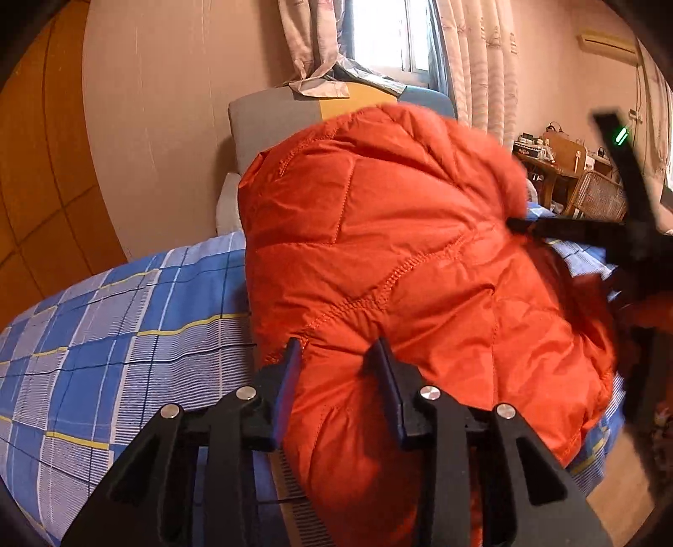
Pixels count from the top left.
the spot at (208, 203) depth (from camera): 1.293 metres
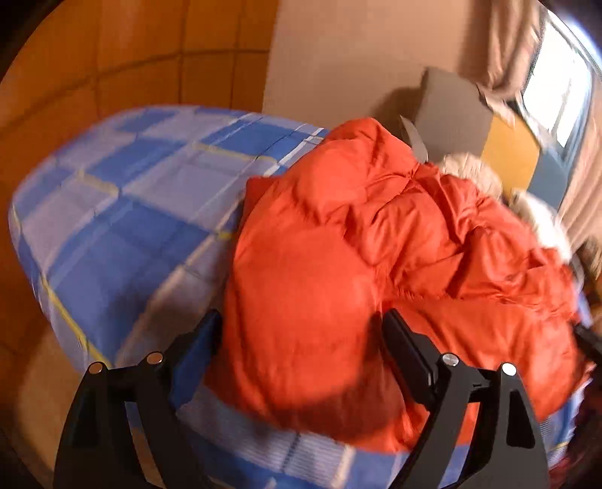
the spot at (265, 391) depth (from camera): 0.090 metres
